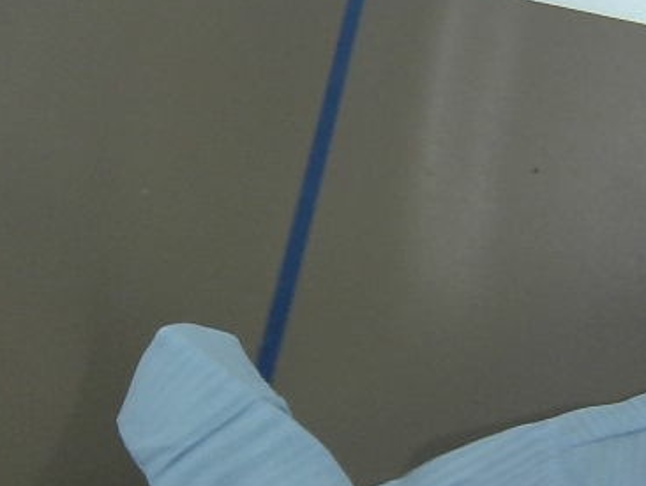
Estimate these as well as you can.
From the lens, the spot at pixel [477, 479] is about 0.390 meters away.
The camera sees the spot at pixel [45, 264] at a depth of 0.411 meters.
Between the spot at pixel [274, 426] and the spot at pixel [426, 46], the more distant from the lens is the spot at pixel [426, 46].
